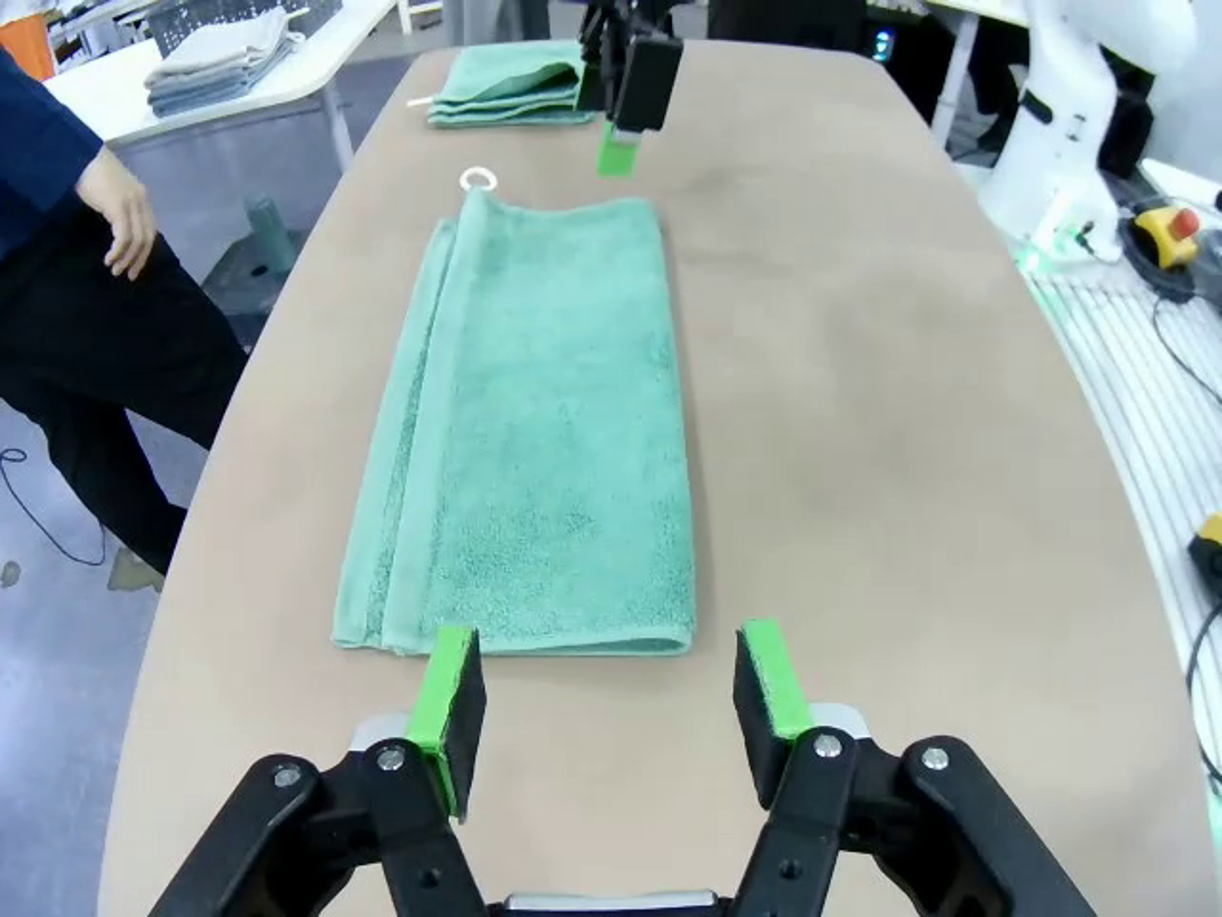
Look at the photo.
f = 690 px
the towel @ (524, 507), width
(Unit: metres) 0.185
